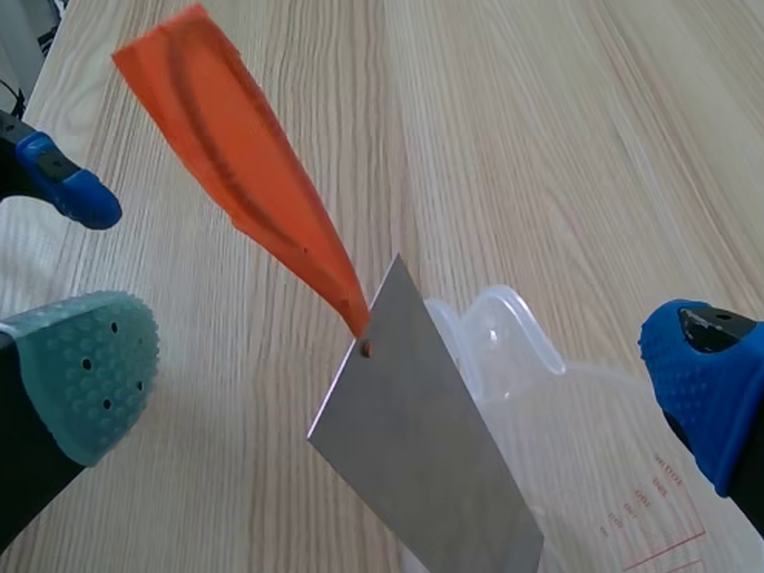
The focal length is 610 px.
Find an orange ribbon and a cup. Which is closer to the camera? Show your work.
Orange ribbon: pixel (249, 170), depth ≈ 9.2 cm
Cup: pixel (649, 558), depth ≈ 19.6 cm
Compare the depths: 9.2 < 19.6
Closer: orange ribbon
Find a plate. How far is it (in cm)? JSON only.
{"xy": [434, 479], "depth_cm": 14.5}
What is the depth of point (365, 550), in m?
0.220
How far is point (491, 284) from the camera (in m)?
0.300
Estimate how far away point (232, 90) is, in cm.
8.8
